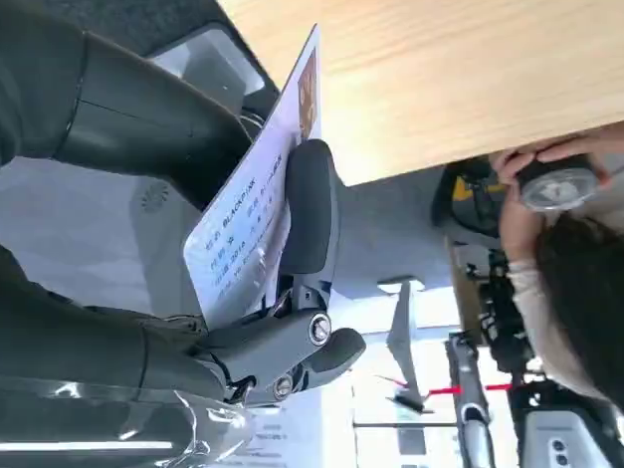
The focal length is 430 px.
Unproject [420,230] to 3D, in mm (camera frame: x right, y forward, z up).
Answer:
(653, 2692, 21)

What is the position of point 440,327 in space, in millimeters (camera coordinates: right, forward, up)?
(1551, 5395, -1138)

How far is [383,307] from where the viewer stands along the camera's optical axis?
4.380 meters

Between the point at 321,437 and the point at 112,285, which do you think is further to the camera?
the point at 321,437

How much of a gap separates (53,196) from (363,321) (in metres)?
3.651

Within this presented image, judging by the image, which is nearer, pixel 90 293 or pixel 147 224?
pixel 147 224

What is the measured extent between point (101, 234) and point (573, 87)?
8.133ft

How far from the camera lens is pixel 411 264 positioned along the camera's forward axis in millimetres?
3249

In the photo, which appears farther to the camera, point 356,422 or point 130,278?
point 356,422

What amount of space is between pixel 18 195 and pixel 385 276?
2.565 m

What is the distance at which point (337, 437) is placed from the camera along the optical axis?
199.13 inches

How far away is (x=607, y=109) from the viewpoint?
50.2 cm

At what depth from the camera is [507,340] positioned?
66.51 inches

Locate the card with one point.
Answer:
[255, 207]

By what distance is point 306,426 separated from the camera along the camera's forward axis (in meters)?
4.804

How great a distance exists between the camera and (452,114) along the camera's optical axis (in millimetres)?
491

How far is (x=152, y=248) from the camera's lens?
3.422ft

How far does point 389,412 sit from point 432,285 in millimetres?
2394
